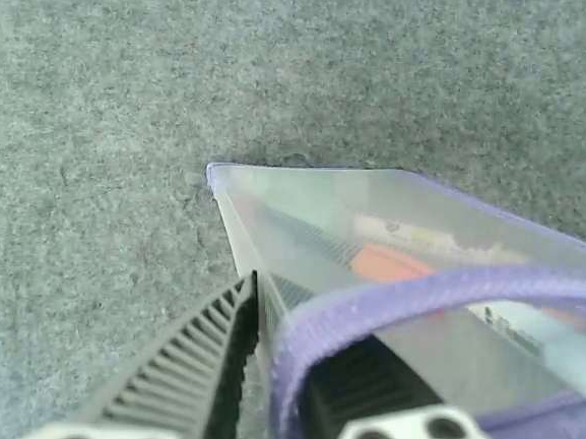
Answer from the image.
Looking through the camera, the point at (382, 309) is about 10.2 cm away.
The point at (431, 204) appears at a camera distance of 27.7 cm.
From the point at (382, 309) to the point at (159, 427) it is 5.0 cm.
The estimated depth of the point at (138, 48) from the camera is 28.6 cm.
